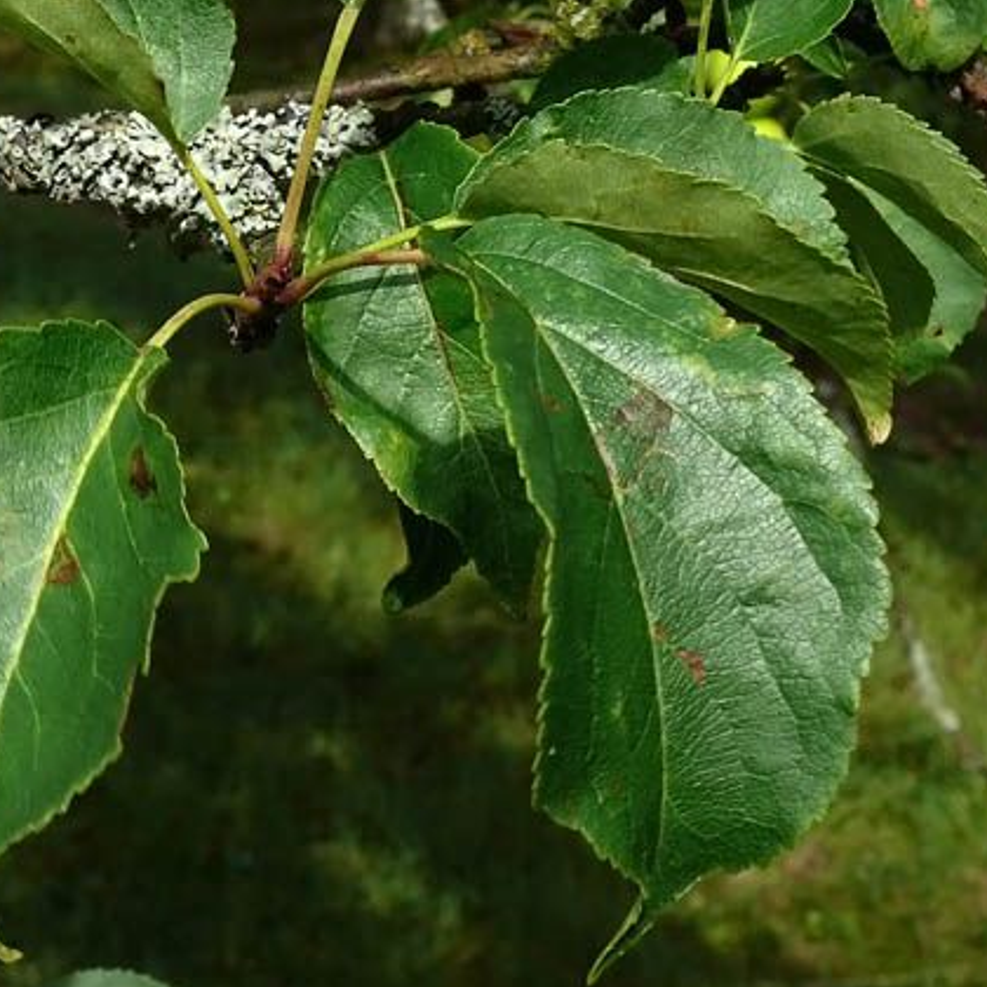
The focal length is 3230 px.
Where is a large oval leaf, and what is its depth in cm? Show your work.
Pixel: (675, 565)
Edges: (600, 240), (743, 865)
Size in the image = sqrt((743 - 600)^2 + (865 - 240)^2) = 641 px
Real size ≈ 7.3 cm
Depth = focal length * real size / size in the image = 3230 * 7.3 / 641 = 36.8 cm
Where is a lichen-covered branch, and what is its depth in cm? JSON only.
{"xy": [132, 168], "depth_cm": 47.4}
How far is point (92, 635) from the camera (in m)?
0.37
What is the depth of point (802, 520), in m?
0.37
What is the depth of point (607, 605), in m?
0.36
